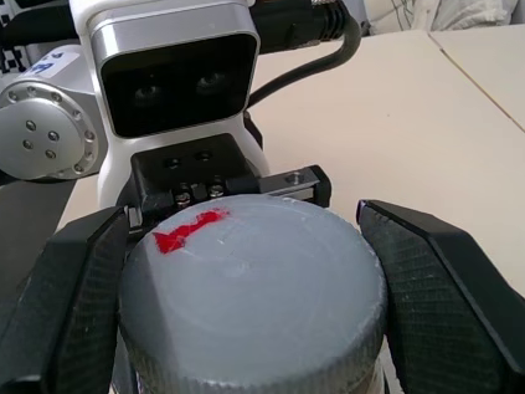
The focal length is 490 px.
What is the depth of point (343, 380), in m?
0.074
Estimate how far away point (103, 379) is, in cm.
7.8
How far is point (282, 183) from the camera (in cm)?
15.6
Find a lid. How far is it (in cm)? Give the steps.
Position in the image: (252, 301)
Edge pixels: (122, 308), (385, 308)
Size in the image = 385 - 122 = 263 px
Actual size ≈ 4.4 cm
Depth = focal length * actual size / size in the image = 490 * 4.4 / 263 = 8.2 cm
